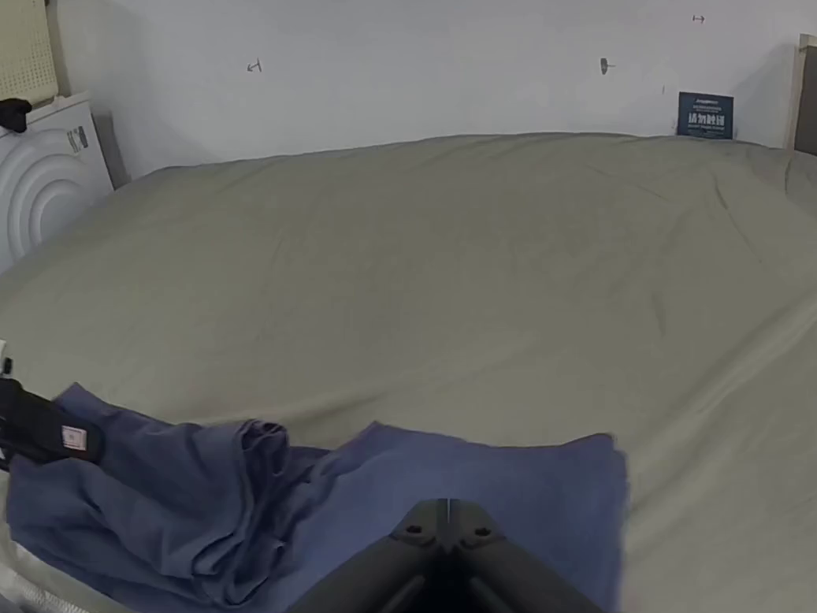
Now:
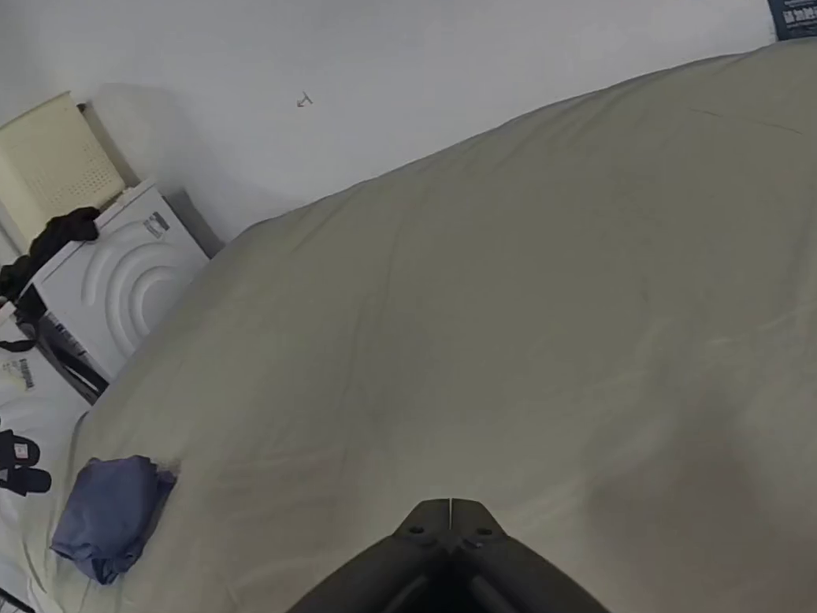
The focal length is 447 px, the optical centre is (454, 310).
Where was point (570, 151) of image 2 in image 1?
[475, 172]
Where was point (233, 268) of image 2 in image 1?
[140, 200]
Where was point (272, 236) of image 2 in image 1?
[186, 180]
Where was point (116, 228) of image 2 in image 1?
[42, 129]
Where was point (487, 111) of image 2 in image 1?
[410, 125]
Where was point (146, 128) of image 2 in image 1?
[97, 44]
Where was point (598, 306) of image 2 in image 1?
[476, 272]
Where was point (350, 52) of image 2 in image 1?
[311, 37]
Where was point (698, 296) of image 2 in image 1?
[551, 278]
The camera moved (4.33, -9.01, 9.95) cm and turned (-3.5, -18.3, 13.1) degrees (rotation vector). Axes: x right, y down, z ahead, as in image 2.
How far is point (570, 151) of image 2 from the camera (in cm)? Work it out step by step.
Same point in image 1: (475, 172)
Lens distortion: too large to triangulate
Depth ≈ 64.5 cm
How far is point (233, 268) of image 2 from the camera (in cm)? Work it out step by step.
Same point in image 1: (140, 200)
Lens distortion: too large to triangulate
Depth ≈ 101.5 cm
